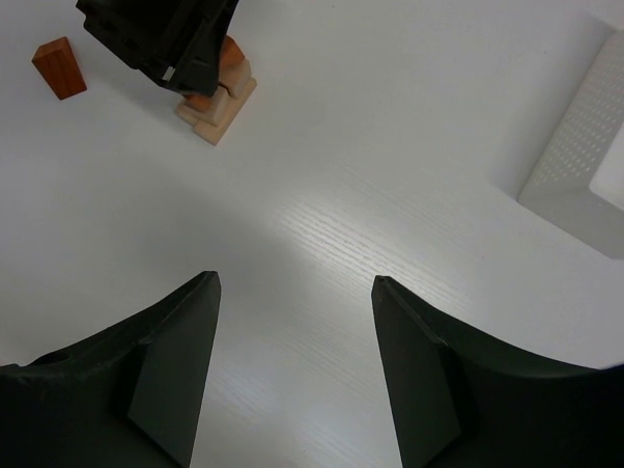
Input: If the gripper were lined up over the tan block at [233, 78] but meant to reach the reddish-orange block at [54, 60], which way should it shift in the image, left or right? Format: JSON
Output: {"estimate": "left"}
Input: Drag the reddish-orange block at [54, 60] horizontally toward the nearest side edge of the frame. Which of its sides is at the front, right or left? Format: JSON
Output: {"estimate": "left"}
